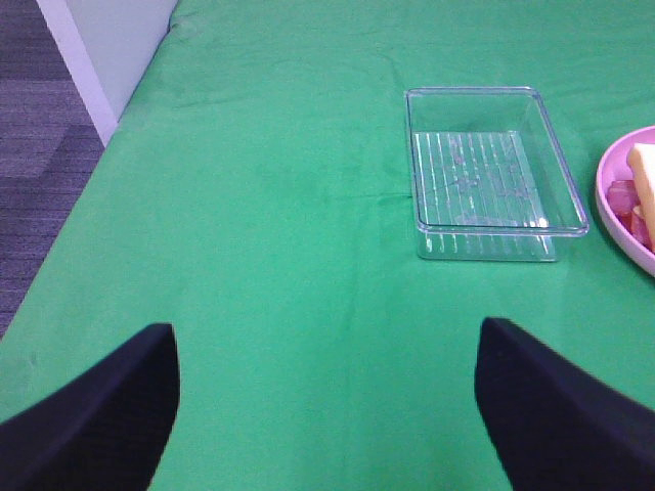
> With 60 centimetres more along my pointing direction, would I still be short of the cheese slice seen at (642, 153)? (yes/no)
no
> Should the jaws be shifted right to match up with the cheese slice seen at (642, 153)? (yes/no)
yes
